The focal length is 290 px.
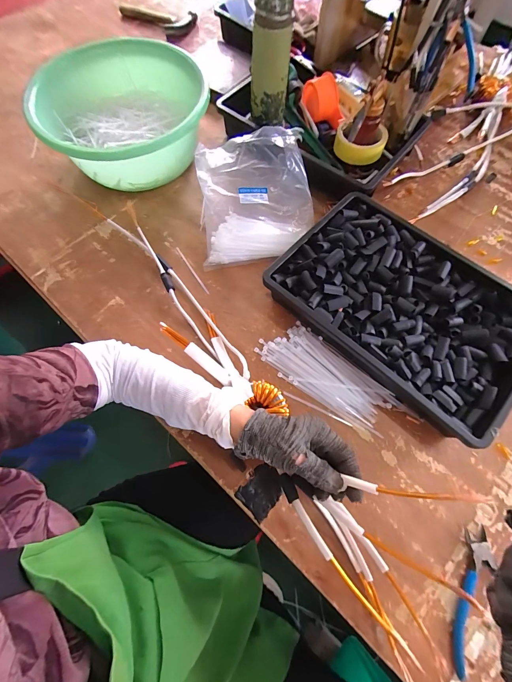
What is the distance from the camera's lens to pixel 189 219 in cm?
55.8

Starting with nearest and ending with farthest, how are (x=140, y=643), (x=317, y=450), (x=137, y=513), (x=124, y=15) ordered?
1. (x=317, y=450)
2. (x=140, y=643)
3. (x=137, y=513)
4. (x=124, y=15)

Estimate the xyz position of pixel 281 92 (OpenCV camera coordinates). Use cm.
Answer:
(4.7, -45.8, 53.6)

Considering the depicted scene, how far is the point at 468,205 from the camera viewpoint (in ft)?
1.85

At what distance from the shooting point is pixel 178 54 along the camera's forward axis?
529mm

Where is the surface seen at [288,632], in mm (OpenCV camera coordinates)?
(65, 579, 577)

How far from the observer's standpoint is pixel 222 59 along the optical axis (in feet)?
2.19

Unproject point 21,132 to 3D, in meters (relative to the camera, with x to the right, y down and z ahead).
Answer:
(-0.504, -0.450, 0.625)

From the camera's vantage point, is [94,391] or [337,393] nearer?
[94,391]

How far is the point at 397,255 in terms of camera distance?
0.46m

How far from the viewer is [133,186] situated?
0.55 m

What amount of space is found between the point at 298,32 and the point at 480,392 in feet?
2.62

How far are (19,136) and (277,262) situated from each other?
2.118 feet

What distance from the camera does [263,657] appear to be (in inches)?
18.85

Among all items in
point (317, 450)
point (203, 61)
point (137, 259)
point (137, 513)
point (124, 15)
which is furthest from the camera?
point (124, 15)

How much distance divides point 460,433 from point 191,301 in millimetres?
426

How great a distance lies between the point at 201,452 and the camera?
1.328ft

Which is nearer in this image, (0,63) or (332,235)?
(332,235)

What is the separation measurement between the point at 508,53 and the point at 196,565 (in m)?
1.25

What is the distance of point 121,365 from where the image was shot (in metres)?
0.36

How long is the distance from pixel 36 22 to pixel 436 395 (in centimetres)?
132.2

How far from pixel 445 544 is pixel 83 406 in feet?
1.58
